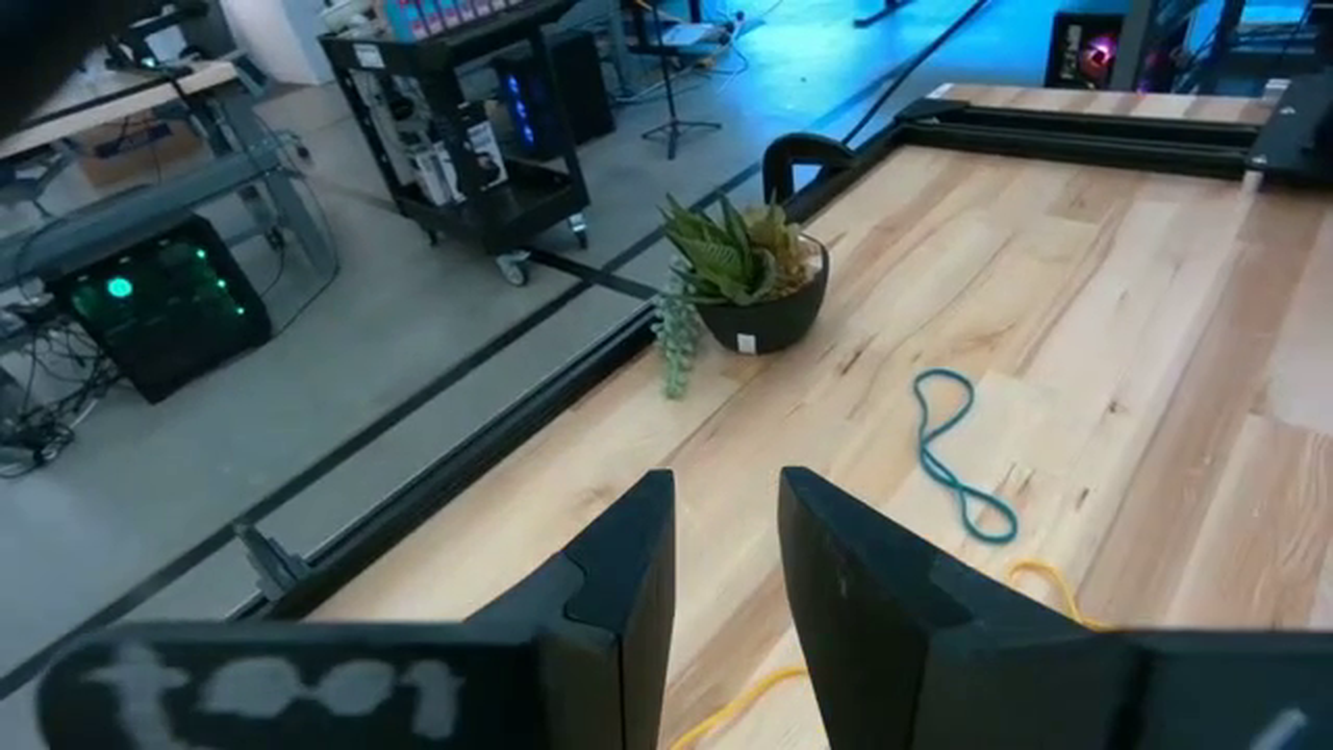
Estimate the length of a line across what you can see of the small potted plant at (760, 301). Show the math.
Actual size ≈ 11.1 cm
Edges: (661, 295), (819, 306)
Apparent size = √((819 − 661)² + (306 − 295)²) = 158 px
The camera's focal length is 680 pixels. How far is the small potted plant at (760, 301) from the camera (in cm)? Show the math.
Distance = focal length × actual size / apparent size = 680 × 11.1 / 158 = 47.8 cm
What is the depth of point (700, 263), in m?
0.438
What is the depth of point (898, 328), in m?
0.491
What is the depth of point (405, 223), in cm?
315.3
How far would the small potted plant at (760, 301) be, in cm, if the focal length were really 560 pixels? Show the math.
Distance = focal length × actual size / apparent size = 560 × 11.1 / 158 = 39.3 cm
